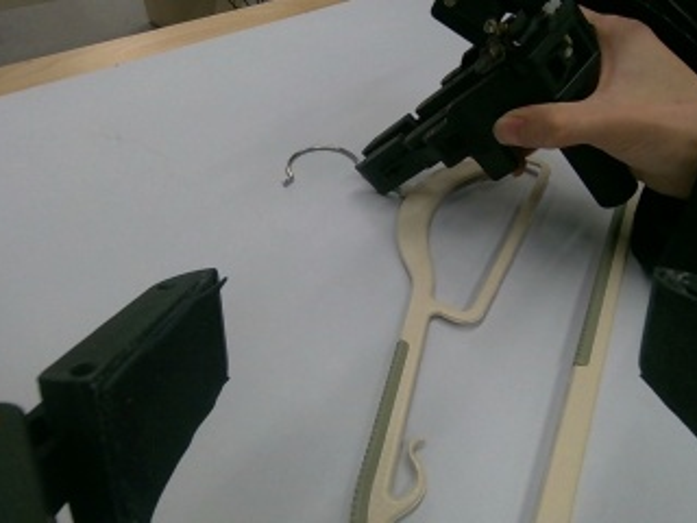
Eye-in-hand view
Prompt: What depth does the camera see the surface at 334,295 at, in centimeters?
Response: About 23.4 centimeters

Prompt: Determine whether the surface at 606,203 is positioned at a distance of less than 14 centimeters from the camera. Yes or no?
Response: No

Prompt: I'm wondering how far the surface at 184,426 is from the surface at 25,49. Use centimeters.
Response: About 210.1 centimeters

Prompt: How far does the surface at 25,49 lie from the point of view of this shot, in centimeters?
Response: About 170.9 centimeters

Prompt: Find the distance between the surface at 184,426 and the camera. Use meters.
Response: About 0.079 meters

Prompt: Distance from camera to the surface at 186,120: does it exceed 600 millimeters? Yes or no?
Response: No

